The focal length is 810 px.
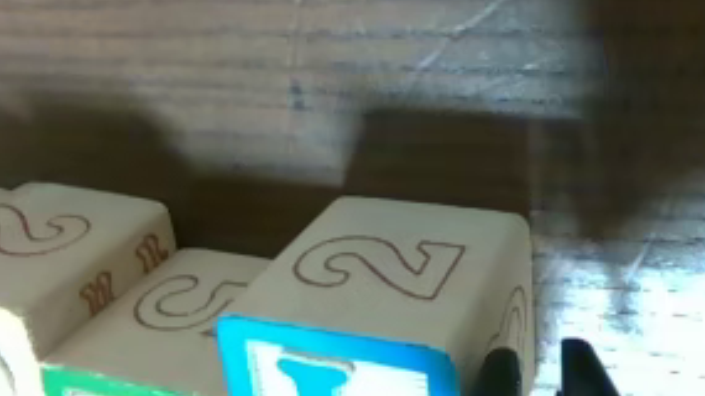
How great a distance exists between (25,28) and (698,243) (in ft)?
0.346

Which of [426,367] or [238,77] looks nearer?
[426,367]

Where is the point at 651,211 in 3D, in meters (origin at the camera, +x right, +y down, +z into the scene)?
(0.039, 0.002, 0.100)

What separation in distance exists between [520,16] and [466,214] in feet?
0.096

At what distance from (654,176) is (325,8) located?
4.9 cm

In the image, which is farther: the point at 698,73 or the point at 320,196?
the point at 320,196

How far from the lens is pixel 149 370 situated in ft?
0.369

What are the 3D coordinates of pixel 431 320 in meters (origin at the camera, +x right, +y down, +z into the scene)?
(0.009, 0.014, 0.092)

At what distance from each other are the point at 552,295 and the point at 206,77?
59 millimetres

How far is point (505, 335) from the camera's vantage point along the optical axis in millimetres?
105

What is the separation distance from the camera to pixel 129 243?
0.129 metres

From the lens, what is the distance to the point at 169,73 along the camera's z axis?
0.125 metres

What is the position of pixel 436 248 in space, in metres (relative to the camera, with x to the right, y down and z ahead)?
(0.011, 0.006, 0.104)

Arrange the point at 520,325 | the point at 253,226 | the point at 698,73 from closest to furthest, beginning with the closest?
the point at 698,73 < the point at 520,325 < the point at 253,226

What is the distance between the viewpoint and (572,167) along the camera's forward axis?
10.2cm

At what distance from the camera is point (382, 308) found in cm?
9.5

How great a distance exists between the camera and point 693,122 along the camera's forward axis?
9.2cm

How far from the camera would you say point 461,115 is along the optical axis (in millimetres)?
106

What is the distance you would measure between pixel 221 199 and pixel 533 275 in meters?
0.050

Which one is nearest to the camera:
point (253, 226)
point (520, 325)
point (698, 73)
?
point (698, 73)

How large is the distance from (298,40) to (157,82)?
1.03 inches

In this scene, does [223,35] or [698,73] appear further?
[223,35]

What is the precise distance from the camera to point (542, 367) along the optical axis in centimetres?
11.9
